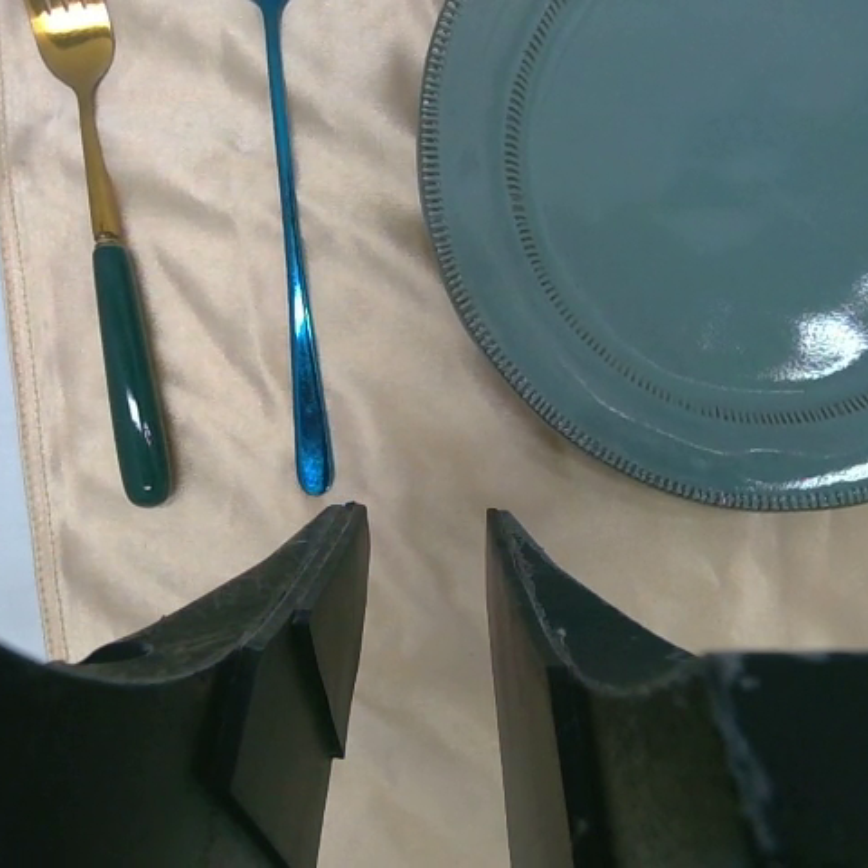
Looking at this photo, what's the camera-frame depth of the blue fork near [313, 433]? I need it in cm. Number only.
22.5
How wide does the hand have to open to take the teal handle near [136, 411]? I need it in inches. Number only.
0.5
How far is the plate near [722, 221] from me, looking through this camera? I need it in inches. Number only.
8.7
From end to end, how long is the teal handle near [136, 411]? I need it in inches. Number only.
3.2
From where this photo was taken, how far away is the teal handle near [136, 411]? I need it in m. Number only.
0.215
